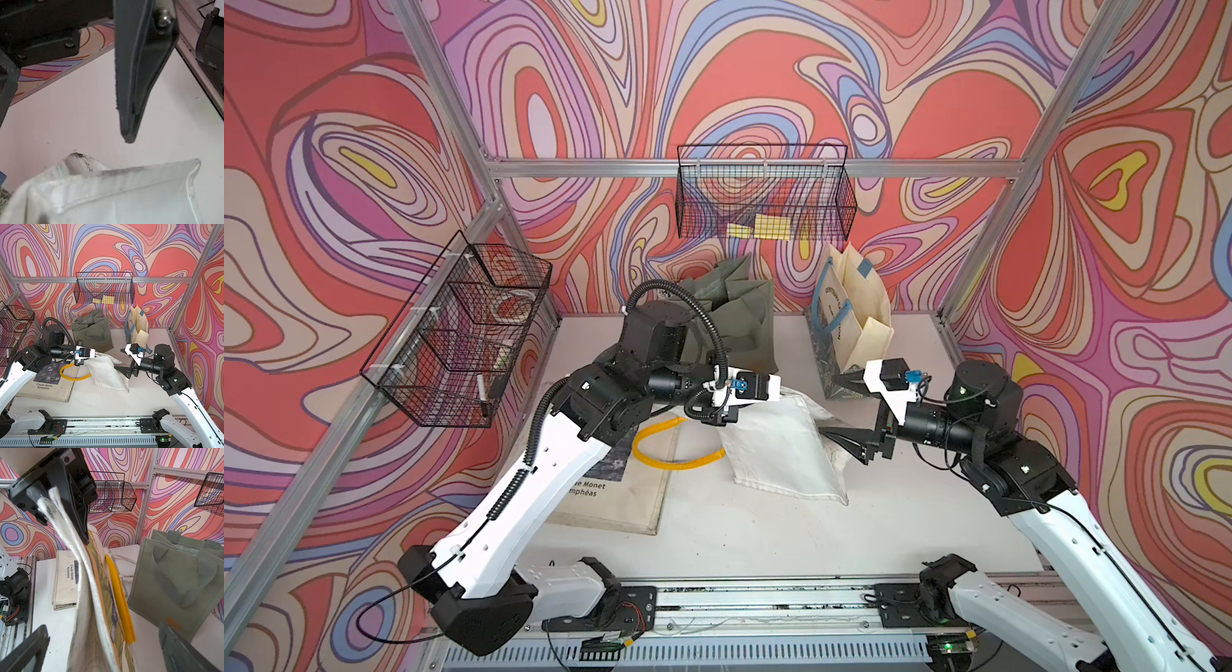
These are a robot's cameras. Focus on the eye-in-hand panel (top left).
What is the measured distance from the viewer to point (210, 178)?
1.656 ft

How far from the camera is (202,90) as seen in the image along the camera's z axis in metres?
0.590

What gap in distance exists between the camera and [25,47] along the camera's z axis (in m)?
0.215

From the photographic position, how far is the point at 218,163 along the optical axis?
513 millimetres

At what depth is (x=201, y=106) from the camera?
0.575 m

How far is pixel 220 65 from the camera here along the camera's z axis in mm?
465

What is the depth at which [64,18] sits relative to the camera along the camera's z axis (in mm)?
201
